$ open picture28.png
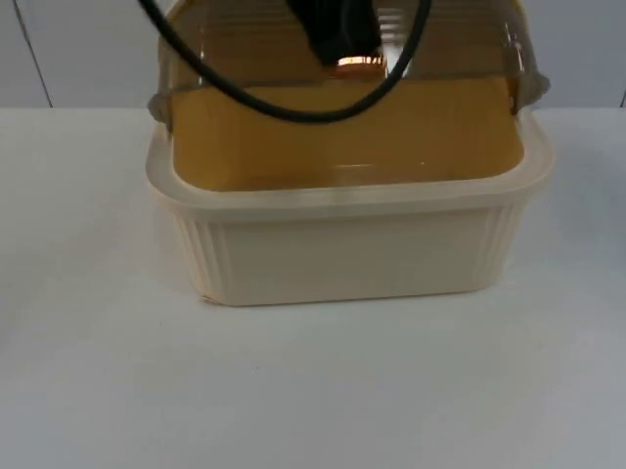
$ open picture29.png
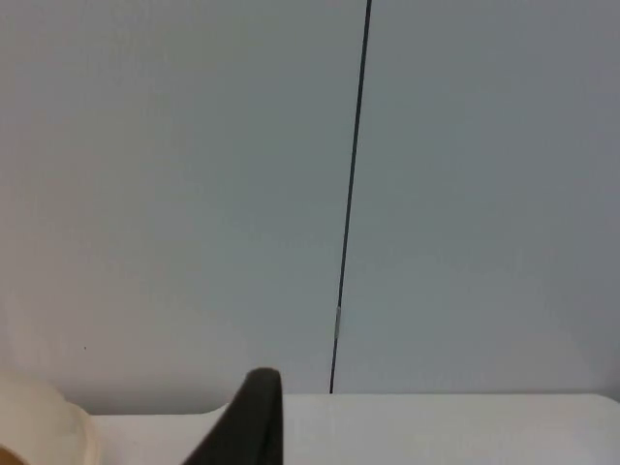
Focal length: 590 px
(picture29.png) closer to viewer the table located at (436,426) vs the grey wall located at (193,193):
The grey wall.
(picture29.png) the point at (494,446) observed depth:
71 cm.
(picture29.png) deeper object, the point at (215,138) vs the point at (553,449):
The point at (553,449).
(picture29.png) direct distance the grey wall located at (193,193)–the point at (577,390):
57 cm.
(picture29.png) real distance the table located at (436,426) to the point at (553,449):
14 cm.
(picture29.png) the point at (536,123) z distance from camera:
56 cm.
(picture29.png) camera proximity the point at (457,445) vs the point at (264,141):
The point at (264,141).
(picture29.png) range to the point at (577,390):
79 cm.
